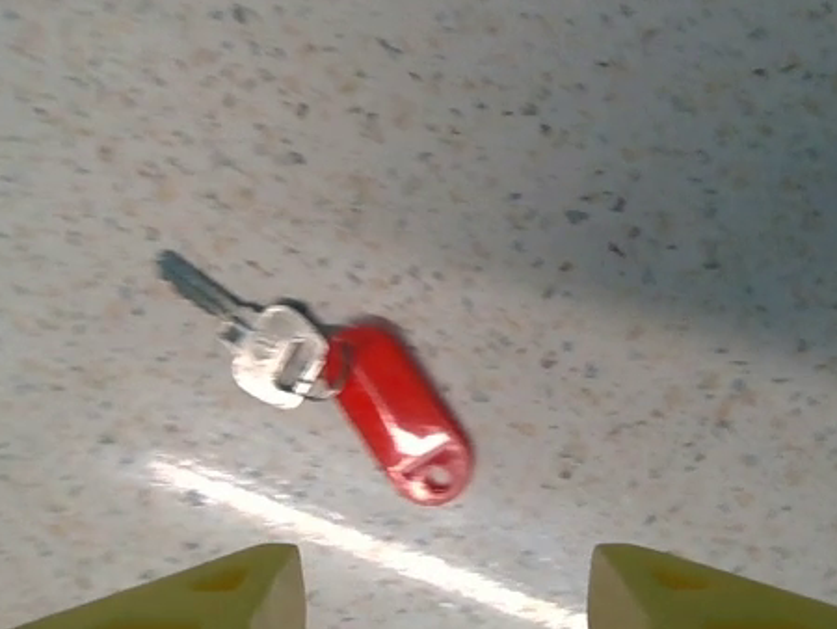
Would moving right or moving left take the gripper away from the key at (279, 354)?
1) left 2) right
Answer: 2) right
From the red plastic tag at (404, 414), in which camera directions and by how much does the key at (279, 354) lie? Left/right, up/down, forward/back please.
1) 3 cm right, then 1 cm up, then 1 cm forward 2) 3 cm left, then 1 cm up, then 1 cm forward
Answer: 2) 3 cm left, then 1 cm up, then 1 cm forward
